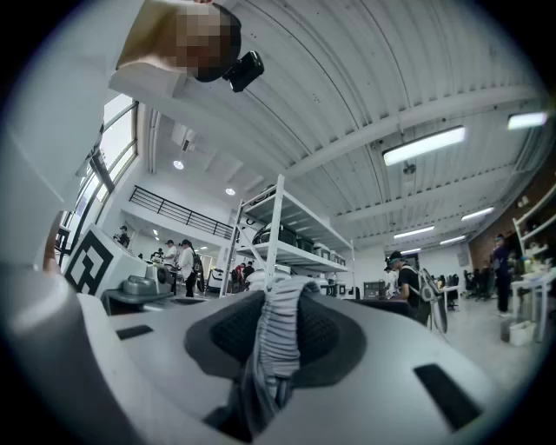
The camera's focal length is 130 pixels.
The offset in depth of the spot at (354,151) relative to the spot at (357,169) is -27 centimetres.
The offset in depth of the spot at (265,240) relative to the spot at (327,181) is -121 centimetres.
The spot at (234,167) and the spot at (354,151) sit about 370 centimetres from each other.
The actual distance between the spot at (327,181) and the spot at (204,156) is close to 437 centimetres.
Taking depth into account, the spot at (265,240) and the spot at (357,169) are 195 centimetres apart.
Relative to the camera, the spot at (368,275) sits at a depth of 462 centimetres.
